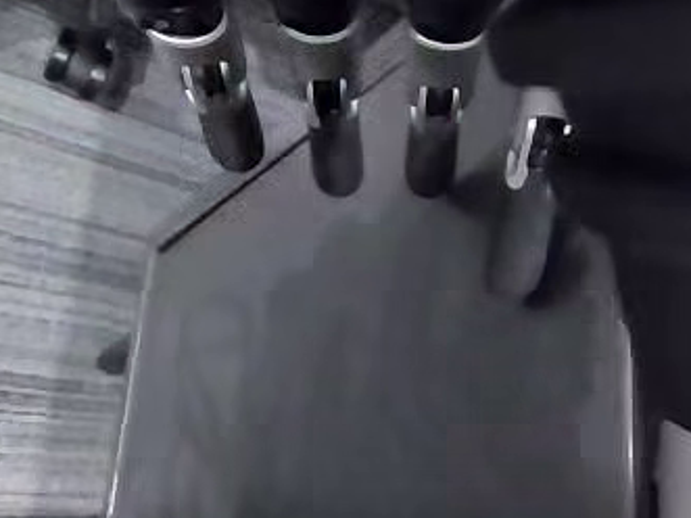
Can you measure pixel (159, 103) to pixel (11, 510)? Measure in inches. 15.3
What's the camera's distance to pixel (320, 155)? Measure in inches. 6.1
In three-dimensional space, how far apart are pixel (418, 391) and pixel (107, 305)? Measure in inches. 20.1
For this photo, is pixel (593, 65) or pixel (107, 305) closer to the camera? pixel (593, 65)
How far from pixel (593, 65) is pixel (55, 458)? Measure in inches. 24.7
